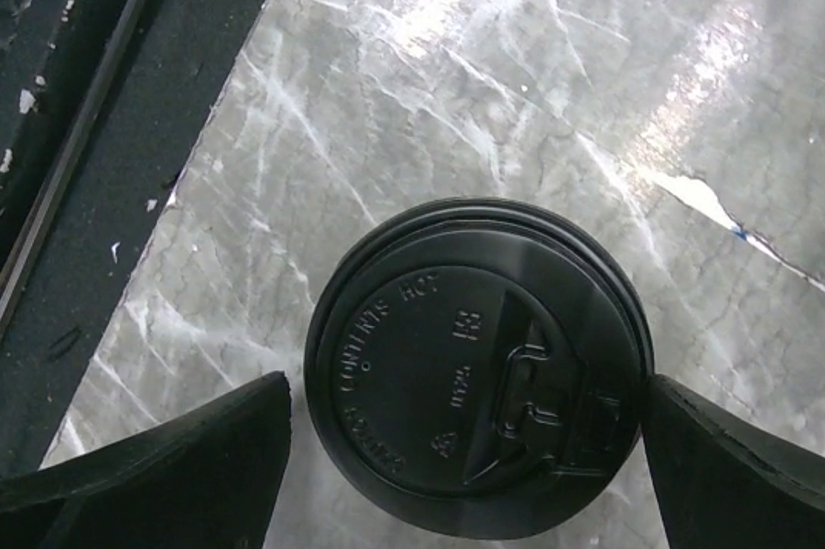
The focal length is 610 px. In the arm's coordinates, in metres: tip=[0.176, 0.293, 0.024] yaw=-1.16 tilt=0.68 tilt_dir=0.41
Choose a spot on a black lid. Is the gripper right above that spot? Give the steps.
Black lid: pixel (479, 348)
Where the gripper would land: (464, 390)
Error right in the image ~ 0.004 m
Error up in the image ~ 0.012 m
Image right, in the arm's axes = (cos(yaw), sin(yaw)) = (cos(-1.16), sin(-1.16)) = (0.399, -0.917)
Image up, in the arm's axes = (-sin(yaw), cos(yaw)) = (0.917, 0.399)
Move = error right * image right + error up * image up = 0.004 * (0.399, -0.917) + 0.012 * (0.917, 0.399) = (0.013, 0.001) m
New position = tip + move = (0.176, 0.293) + (0.013, 0.001) = (0.189, 0.294) m
Length of the move = sqrt(0.013**2 + 0.001**2) = 0.013 m
Lined up (within 0.02 m)? 0.013 < 0.02, so yes
